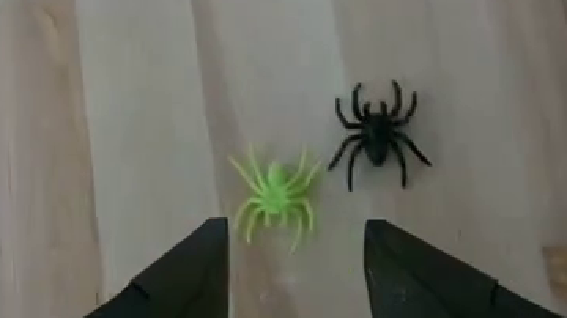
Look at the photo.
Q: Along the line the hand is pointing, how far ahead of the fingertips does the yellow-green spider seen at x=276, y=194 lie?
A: Approx. 2 in
